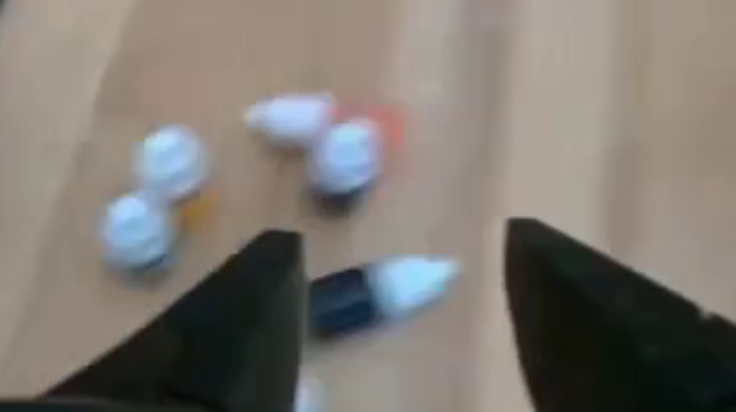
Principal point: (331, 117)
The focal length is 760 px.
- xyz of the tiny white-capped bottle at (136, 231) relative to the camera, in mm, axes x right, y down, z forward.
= [-52, 30, 200]
